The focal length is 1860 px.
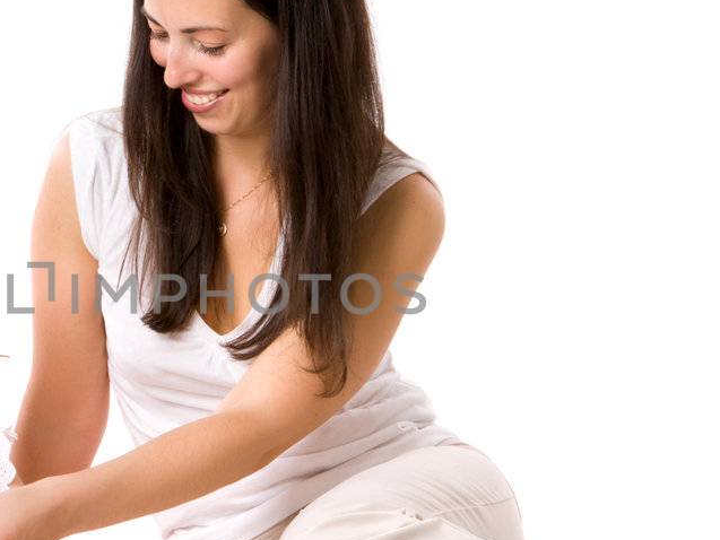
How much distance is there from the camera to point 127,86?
8.66 feet

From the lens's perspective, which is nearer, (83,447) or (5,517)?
(5,517)

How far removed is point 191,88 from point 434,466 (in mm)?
621

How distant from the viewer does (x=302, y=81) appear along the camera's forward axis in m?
2.50

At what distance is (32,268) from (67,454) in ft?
0.94

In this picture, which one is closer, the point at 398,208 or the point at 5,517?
the point at 5,517

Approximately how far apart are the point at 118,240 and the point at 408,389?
49 centimetres

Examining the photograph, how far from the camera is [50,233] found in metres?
2.75

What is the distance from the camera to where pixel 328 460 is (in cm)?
265

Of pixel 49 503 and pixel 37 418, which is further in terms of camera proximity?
pixel 37 418

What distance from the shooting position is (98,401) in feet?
9.12

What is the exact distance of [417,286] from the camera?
2.62 metres

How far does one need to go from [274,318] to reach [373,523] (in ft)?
1.12

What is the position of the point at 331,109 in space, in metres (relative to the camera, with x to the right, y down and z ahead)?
(-0.04, -0.22, 2.53)

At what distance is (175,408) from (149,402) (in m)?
0.05

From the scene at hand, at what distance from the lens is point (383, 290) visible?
8.48 feet

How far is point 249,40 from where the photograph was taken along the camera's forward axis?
249 cm

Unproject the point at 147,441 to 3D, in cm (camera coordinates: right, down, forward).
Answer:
(-30, 24, 260)

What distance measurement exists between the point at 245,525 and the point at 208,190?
488mm

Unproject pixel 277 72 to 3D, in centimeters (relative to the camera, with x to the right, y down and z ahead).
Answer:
(-11, -27, 253)

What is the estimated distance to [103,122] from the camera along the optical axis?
276 cm
